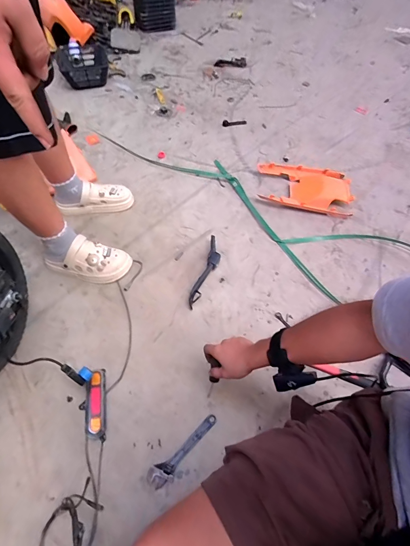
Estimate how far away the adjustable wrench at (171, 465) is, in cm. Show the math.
Edge pixels: (148, 482), (216, 421)
Real size parallel to the image plane: about 20.4 cm
Size in the image = sqrt((216 - 148)^2 + (482 - 421)^2) = 91 px
Focal length: about 300 px
Distance = focal length * real size / size in the image = 300 * 20.4 / 91 = 67.3 cm
